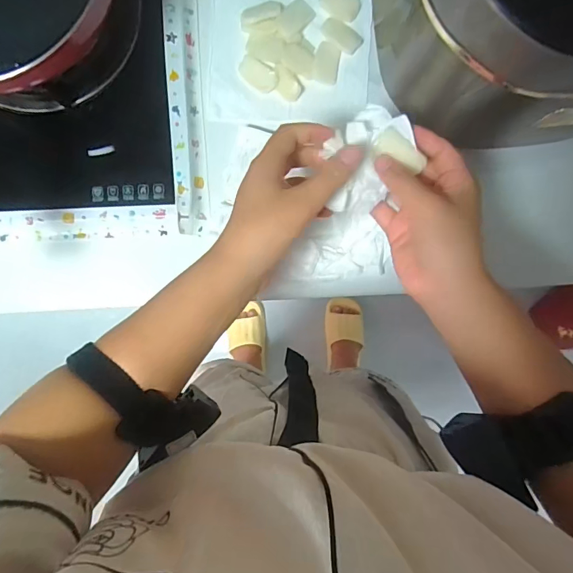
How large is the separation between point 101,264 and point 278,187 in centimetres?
27.2

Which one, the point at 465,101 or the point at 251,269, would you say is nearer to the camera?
the point at 251,269

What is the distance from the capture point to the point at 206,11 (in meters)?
0.483

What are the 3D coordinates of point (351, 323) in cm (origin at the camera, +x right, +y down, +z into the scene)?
(19.2, 10.7, 128.0)

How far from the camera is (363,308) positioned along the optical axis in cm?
127.9

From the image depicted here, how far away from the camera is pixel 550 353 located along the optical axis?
30.3 centimetres

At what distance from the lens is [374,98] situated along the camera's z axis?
48.0cm

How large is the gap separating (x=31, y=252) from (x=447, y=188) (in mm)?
436

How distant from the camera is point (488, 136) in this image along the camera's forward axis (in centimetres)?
42.8

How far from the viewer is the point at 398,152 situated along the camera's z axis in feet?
1.134

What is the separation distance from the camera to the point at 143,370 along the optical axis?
28.6 cm

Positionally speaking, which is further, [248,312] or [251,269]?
[248,312]

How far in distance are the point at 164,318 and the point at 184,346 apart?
0.023 m

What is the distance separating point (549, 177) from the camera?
1.682ft

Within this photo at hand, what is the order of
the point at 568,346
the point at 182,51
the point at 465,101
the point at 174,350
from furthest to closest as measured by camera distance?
the point at 568,346
the point at 182,51
the point at 465,101
the point at 174,350

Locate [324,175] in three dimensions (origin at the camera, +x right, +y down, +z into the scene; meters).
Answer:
(0.028, -0.081, 0.318)

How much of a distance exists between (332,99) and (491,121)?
0.167m

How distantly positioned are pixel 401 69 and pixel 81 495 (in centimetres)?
44.2

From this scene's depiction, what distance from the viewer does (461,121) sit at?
422mm

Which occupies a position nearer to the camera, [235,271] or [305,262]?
[235,271]

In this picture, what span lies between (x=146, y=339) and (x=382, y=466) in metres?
0.166

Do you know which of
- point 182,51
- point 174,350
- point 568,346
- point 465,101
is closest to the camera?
point 174,350

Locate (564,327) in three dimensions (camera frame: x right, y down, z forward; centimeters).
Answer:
(76.4, 11.1, 119.7)
